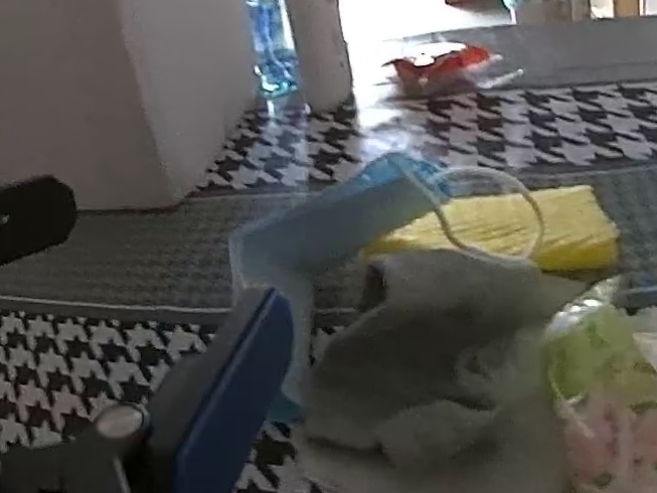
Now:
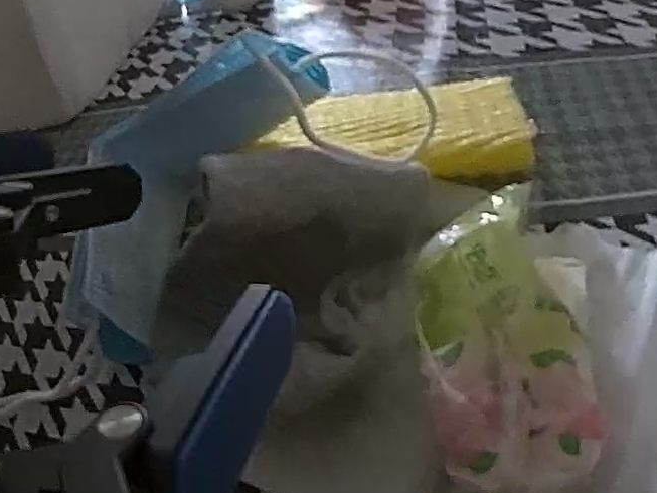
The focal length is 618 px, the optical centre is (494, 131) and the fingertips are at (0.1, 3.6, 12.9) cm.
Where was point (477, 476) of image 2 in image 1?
[601, 489]
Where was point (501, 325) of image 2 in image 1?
[613, 382]
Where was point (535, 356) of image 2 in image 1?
[634, 406]
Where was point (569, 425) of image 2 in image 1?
out of view
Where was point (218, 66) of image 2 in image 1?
[364, 178]
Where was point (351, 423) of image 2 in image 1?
[486, 462]
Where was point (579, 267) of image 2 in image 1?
out of view
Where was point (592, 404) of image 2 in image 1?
out of view
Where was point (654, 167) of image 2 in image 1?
out of view
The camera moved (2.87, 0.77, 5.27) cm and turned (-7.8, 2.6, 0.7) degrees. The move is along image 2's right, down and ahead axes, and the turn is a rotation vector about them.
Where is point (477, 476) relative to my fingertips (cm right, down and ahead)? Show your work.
In image 1: (601, 489)
Lens distortion: too large to triangulate
Depth by eye: about 12.2 cm
Right of the camera: about -0.4 cm
Down from the camera: about 7.7 cm
Offset = (right, down, depth) - fingertips = (-0.4, 7.7, 12.2) - (0.1, 3.6, 12.9) = (-0.5, 4.1, -0.7) cm
Between the fingers? no
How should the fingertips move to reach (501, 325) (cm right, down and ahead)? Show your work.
In image 1: (613, 382)
Lens distortion: too large to triangulate
Depth by eye: about 14.6 cm
Right of the camera = (x - centre x) * depth / focal length = (501 - 494) * 14.6 / 618 = 0.2 cm
Down from the camera = (y - centre y) * depth / focal length = (325 - 131) * 14.6 / 618 = 4.6 cm
Offset = (right, down, depth) - fingertips = (0.2, 4.6, 14.6) - (0.1, 3.6, 12.9) = (0.1, 1.0, 1.7) cm
Between the fingers? maybe
